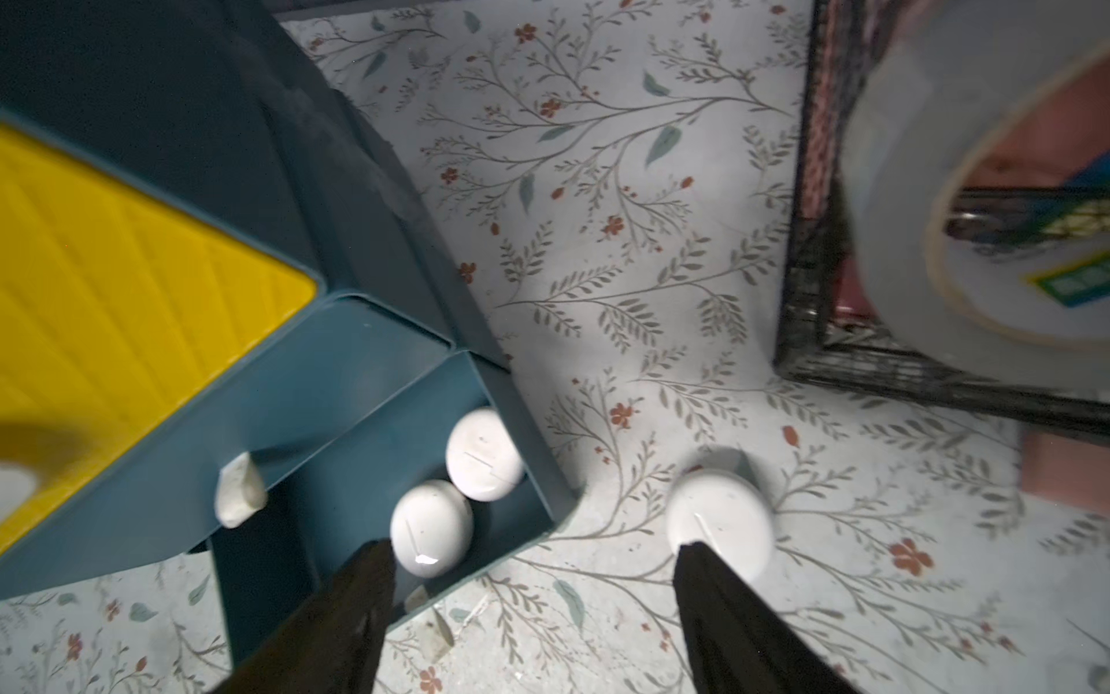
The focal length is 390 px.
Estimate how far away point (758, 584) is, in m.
0.188
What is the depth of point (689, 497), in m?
0.188
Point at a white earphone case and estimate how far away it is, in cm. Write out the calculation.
Position in the image: (483, 457)
Edges: (461, 419), (501, 498)
Apparent size = √((501 - 461)² + (498 - 419)²) = 89 px
True size ≈ 4.7 cm
Distance from the camera = focal length × true size / apparent size = 390 × 4.7 / 89 = 20.6 cm
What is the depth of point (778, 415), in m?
0.201
